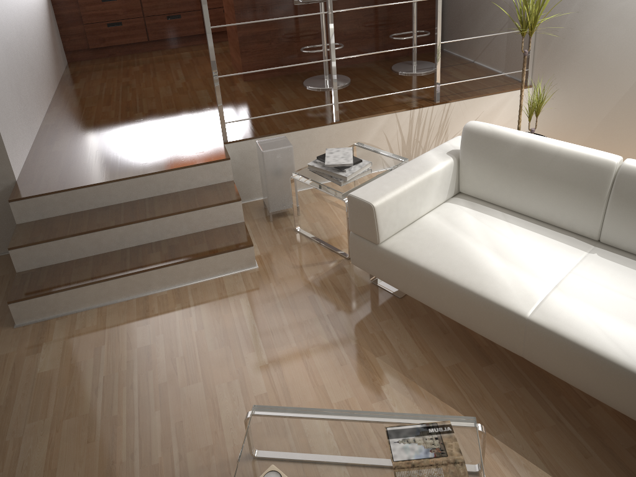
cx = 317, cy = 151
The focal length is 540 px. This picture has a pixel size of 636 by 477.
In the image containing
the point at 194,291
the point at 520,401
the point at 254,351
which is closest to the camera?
the point at 520,401

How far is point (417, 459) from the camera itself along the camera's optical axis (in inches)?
61.4

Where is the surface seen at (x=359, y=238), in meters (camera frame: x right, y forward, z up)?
(0.19, 2.50, -0.40)

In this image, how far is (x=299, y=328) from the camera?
2.51 meters

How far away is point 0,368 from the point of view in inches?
95.0

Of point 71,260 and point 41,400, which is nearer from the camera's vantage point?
point 41,400

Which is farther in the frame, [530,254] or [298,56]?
[298,56]

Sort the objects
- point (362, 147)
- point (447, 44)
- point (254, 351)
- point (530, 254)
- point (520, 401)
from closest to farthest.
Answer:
1. point (520, 401)
2. point (530, 254)
3. point (254, 351)
4. point (362, 147)
5. point (447, 44)

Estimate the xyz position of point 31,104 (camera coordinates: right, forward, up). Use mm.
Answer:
(-2025, 3842, 331)

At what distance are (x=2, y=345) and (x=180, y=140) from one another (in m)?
1.50

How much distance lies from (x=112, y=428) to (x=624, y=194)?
221 cm

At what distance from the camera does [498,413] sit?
2023mm

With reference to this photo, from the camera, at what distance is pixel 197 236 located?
3.01 meters

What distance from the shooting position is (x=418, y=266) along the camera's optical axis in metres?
2.27

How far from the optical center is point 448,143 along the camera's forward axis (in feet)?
9.41

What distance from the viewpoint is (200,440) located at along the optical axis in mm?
2012

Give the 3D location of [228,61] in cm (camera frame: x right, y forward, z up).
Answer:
(-88, 532, 88)

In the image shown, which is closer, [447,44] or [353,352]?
[353,352]

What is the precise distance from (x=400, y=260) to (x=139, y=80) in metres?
3.44

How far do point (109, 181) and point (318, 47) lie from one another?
7.64 ft

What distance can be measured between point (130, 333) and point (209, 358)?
453mm

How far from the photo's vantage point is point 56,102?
4.50 metres

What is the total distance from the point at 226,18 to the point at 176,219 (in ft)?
8.32
